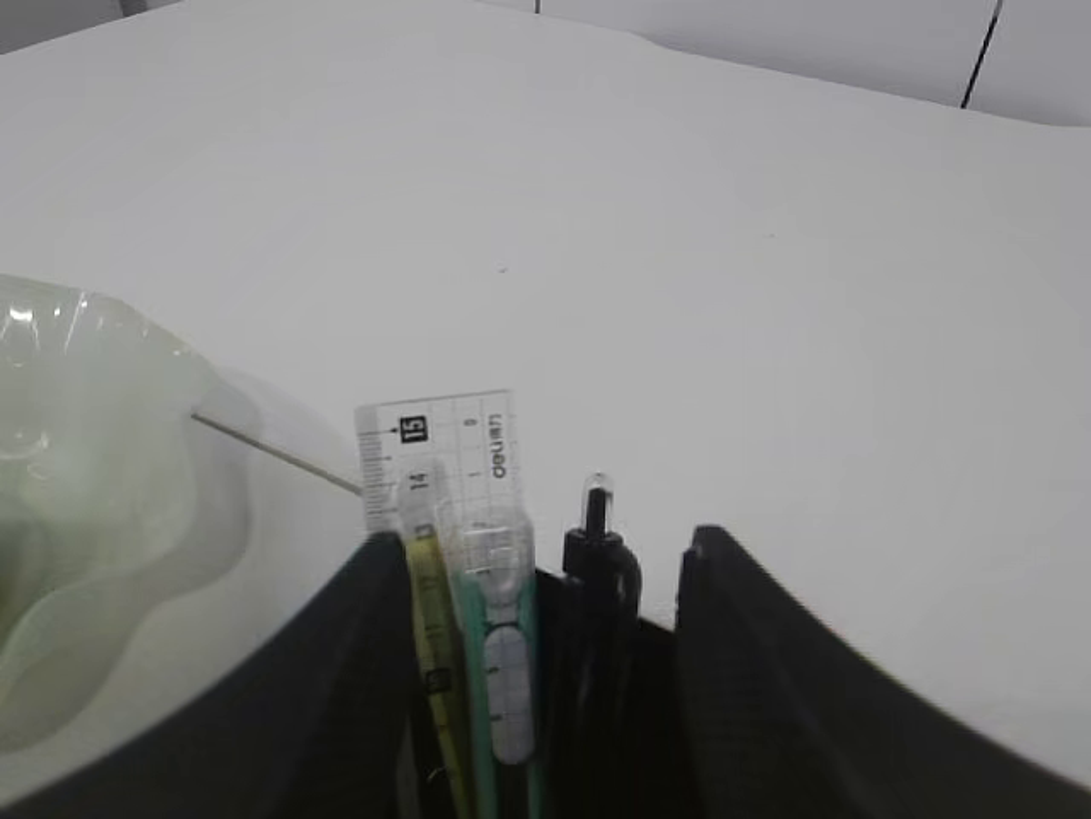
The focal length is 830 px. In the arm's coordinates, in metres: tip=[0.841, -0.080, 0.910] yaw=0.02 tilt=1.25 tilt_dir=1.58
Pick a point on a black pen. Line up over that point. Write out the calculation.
Black pen: at (599, 574)
Where the gripper would land: (522, 755)
Gap right in the image ≈ 0.014 m
Gap up in the image ≈ 0.024 m
Image right, in the arm's axes = (cos(yaw), sin(yaw)) = (cos(0.02), sin(0.02)) = (1.000, 0.020)
Image up, in the arm's axes = (-sin(yaw), cos(yaw)) = (-0.020, 1.000)
Move = gap right × image right + gap up × image up = 0.014 × (1.000, 0.020) + 0.024 × (-0.020, 1.000) = (0.014, 0.024) m
New position = tip + move = (0.841, -0.080) + (0.014, 0.024) = (0.855, -0.056) m
Distance to move = √(0.014² + 0.024²) = 0.028 m
Already lined up (within 0.02 m)? 0.028 ≥ 0.02, so no
